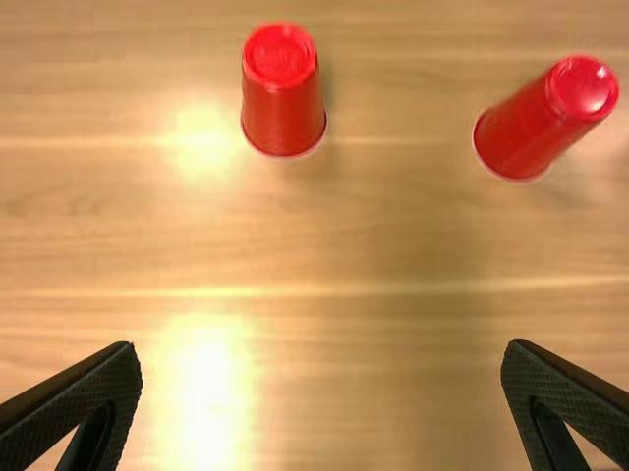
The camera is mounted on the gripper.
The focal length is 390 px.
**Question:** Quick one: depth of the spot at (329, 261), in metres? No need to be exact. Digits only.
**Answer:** 0.40

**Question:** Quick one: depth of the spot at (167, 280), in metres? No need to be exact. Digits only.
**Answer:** 0.38

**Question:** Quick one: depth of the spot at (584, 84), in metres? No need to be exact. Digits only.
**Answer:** 0.33

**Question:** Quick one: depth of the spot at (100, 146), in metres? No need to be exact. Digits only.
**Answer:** 0.41

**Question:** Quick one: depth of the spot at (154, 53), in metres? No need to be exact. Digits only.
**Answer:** 0.43

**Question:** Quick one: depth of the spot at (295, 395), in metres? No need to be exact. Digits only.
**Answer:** 0.37

